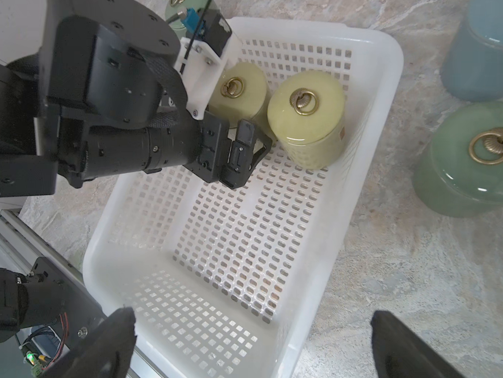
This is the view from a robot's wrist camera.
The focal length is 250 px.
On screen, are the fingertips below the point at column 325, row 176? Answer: yes
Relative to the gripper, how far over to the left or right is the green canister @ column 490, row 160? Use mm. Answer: right 181 millimetres
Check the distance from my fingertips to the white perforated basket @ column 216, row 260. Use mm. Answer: about 272 millimetres
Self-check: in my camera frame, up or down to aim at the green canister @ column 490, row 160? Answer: up
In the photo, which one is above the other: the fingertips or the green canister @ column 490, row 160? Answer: the green canister @ column 490, row 160
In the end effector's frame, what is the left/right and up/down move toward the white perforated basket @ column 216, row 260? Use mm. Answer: left 53 millimetres; down 171 millimetres
